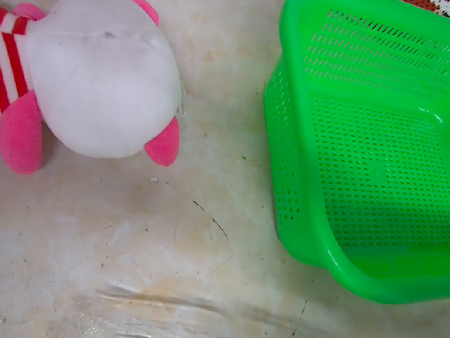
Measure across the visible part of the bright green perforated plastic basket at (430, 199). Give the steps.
True size ~ 26.8 cm
Edge pixels: (409, 5), (441, 297)
Size in the image = sqrt((441 - 409)**2 + (297 - 5)**2) = 294 px
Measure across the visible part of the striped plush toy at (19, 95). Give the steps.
True size ~ 11.8 cm
Edge pixels: (13, 170), (28, 4)
Size in the image = sqrt((28 - 13)**2 + (170 - 4)**2) = 167 px
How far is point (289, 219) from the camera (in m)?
0.265
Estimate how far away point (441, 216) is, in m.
0.387
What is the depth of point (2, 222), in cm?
22.2
